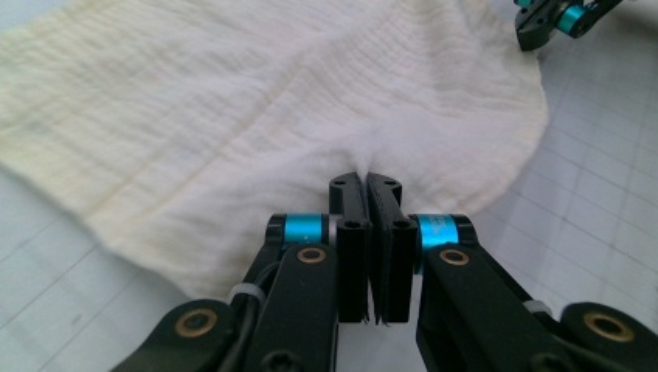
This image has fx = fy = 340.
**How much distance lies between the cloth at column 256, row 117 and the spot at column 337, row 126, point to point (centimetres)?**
4.5 centimetres.

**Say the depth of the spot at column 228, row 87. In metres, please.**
0.197 metres.

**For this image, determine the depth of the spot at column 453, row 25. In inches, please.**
9.3 inches.

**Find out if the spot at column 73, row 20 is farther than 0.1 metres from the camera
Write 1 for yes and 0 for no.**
1

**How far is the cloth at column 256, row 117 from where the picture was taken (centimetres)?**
18.6 centimetres.

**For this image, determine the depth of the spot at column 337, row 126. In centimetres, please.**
18.2 centimetres.

